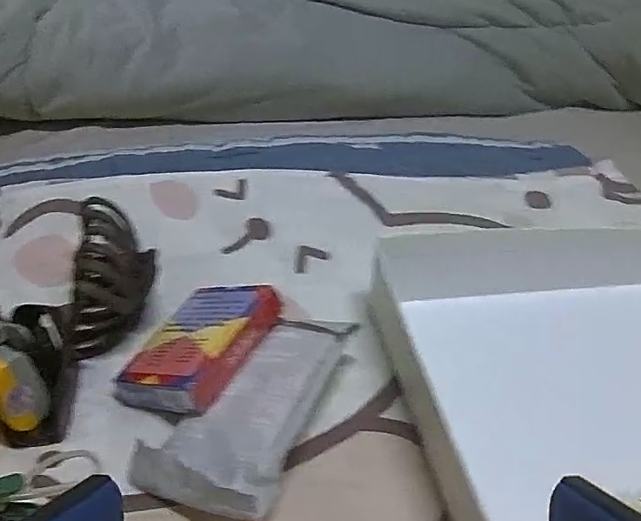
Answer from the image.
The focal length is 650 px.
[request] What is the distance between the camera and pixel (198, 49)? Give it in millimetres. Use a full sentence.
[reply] Measured from the camera, pixel (198, 49) is 617 millimetres away.
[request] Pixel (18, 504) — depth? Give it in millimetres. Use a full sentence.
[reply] In this image, the depth of pixel (18, 504) is roughly 274 millimetres.
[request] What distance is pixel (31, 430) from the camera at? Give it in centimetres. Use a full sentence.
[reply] Looking through the camera, pixel (31, 430) is about 30.9 centimetres away.
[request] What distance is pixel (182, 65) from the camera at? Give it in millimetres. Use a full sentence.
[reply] The z-distance from the camera to pixel (182, 65) is 612 millimetres.
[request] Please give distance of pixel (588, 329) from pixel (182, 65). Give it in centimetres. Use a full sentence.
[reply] The segment joining pixel (588, 329) and pixel (182, 65) has a length of 44.3 centimetres.
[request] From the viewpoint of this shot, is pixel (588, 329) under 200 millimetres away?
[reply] No
